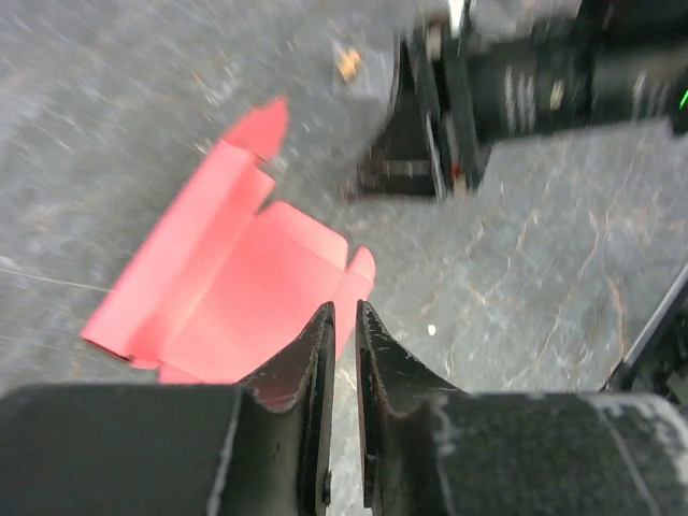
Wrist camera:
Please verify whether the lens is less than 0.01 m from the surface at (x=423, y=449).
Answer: No
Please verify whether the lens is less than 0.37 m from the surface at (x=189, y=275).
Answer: Yes
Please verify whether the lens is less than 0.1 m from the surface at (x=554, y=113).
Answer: No
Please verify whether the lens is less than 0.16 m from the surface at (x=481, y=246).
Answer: No
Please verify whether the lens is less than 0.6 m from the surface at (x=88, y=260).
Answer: Yes
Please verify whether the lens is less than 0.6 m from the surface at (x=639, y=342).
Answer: Yes
